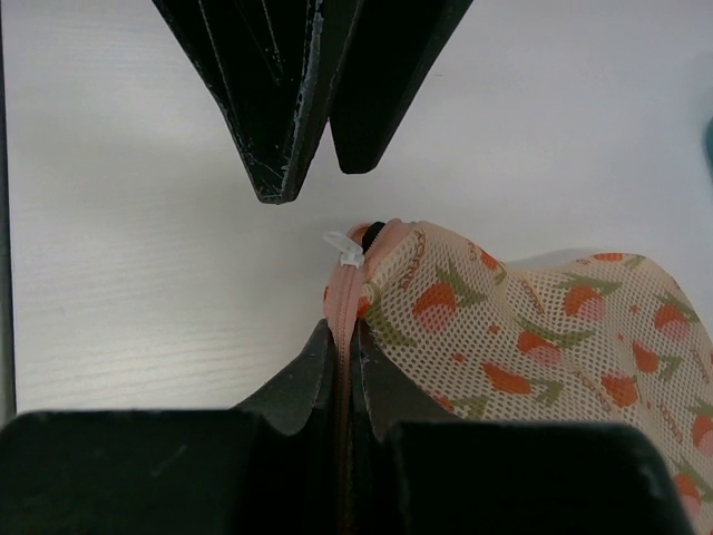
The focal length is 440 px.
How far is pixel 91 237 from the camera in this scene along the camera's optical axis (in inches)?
9.04

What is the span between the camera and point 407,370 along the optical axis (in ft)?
0.533

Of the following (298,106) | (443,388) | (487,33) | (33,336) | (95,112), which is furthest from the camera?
(487,33)

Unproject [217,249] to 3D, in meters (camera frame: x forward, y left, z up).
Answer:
(0.245, 0.078, 0.012)

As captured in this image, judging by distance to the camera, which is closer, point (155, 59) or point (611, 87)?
point (155, 59)

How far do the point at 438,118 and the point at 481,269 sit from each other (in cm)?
14.5

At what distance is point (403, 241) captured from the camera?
0.157 m

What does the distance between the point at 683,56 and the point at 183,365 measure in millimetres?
508

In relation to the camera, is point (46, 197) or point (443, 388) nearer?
point (443, 388)

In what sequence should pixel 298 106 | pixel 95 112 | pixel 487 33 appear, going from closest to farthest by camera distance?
pixel 298 106
pixel 95 112
pixel 487 33

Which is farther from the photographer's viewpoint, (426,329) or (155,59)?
(155,59)

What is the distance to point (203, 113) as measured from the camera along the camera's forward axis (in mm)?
265

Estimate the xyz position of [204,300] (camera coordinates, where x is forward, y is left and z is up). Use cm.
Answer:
(23.6, 8.2, -1.6)

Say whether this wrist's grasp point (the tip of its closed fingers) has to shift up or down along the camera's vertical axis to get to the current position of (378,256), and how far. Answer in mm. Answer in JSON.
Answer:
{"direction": "up", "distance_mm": 25}

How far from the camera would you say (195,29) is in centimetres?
10.7

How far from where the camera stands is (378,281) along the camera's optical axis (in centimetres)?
14.3

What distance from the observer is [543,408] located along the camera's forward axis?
18.4cm

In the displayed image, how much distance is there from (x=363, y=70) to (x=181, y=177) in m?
0.156

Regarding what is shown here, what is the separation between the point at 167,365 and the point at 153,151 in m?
0.122

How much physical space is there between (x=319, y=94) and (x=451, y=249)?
106 millimetres

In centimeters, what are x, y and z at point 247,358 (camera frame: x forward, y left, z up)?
(23.5, 5.8, -4.7)

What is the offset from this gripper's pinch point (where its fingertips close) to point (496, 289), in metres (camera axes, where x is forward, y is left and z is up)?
(0.074, -0.075, 0.011)

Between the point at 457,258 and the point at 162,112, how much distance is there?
195 mm

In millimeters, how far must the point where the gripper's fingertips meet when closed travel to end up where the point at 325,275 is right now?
111

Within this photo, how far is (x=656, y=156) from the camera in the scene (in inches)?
14.29

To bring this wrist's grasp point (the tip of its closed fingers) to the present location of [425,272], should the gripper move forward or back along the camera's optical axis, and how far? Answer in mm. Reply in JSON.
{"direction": "forward", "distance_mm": 25}

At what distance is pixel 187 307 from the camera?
0.766 feet
